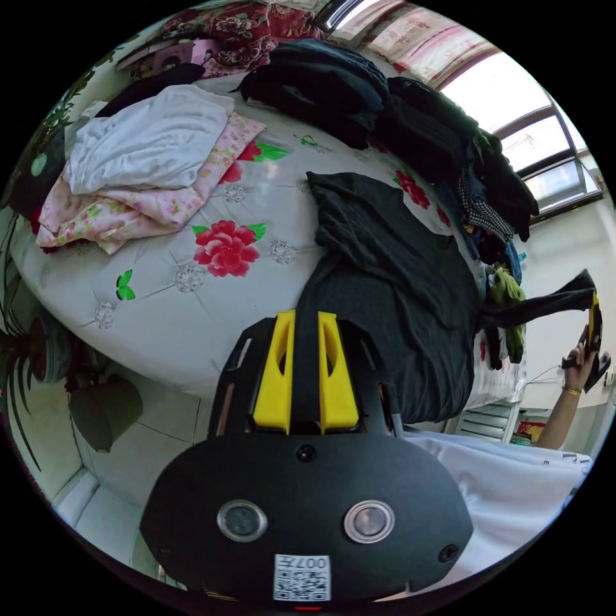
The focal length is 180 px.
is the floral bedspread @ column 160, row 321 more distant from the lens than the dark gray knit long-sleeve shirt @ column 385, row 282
nope
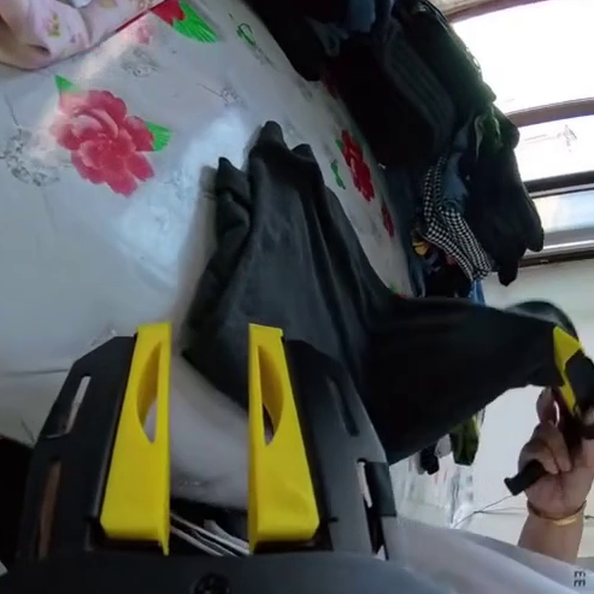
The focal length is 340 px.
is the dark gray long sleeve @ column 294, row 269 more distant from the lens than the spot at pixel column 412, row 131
nope
